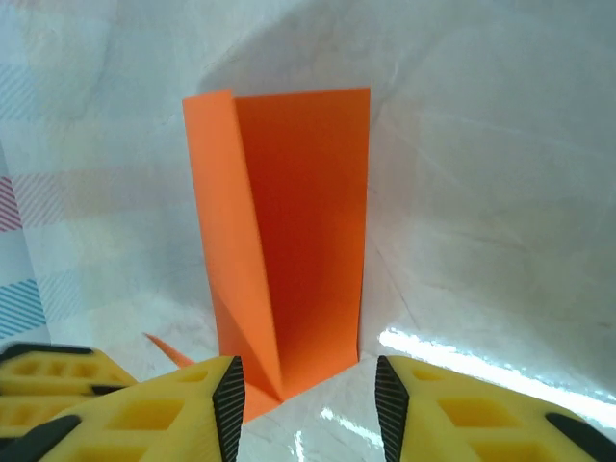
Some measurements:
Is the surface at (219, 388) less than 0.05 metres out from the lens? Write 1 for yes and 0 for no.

0

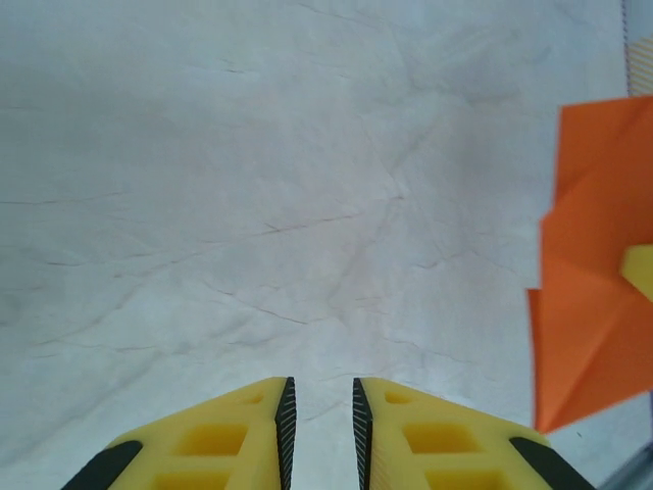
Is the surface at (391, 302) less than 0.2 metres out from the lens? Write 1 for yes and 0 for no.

0

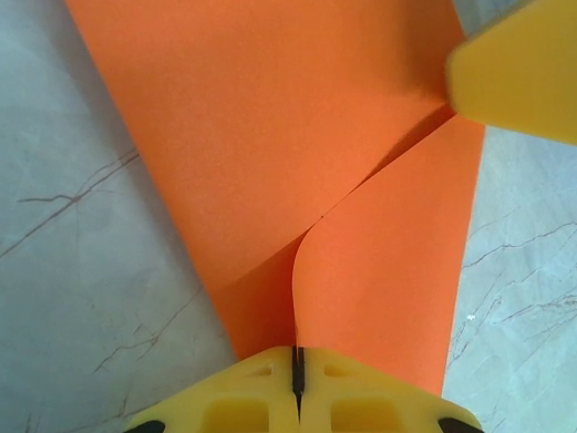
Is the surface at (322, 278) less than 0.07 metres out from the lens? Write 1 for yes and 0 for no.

0

